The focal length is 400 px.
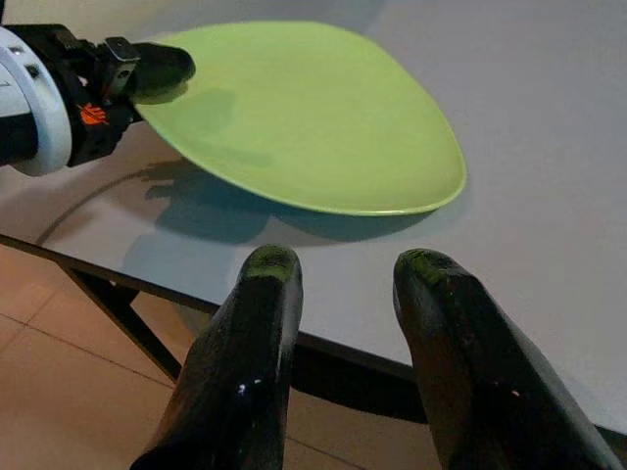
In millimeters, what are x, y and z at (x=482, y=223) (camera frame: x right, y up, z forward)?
(92, 4, 218)

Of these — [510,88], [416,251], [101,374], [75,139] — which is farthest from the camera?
[101,374]

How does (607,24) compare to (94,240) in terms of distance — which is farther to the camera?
(607,24)

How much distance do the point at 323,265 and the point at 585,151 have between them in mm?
182

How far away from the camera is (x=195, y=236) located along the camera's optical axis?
9.45 inches

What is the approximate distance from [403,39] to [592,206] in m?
0.24

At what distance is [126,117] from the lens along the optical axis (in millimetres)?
206

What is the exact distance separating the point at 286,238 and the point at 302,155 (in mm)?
60

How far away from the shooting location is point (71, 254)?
0.24 metres

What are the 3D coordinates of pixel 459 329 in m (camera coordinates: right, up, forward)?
(0.024, -0.016, 0.065)

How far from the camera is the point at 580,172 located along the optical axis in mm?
237

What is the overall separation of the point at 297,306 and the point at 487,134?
0.775 feet

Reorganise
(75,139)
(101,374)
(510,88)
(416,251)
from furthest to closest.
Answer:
(101,374), (510,88), (75,139), (416,251)

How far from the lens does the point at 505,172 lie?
9.58 inches

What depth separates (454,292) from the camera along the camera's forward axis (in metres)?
0.07

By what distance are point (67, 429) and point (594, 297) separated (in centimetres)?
100.2

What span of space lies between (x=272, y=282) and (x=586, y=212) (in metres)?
0.21

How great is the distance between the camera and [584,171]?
0.24 metres

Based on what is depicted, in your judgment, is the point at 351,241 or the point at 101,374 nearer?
the point at 351,241

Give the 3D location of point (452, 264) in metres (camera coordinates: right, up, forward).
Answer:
(0.029, -0.007, 0.084)

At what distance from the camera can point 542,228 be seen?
0.21 meters

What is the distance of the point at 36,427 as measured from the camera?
0.85 meters

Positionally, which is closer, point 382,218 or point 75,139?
point 75,139
